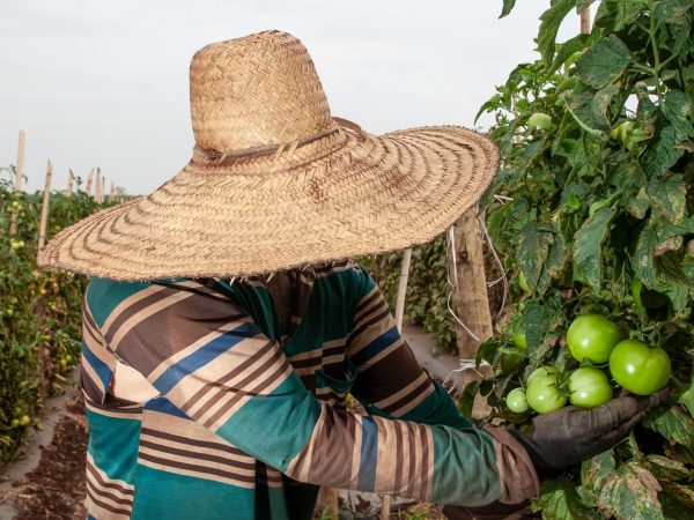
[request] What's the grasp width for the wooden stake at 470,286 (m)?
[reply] 0.06 meters.
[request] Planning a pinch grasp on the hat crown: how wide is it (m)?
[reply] 0.18 meters.
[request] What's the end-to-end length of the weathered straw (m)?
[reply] 0.63 meters.
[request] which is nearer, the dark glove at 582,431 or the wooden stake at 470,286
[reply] The dark glove.
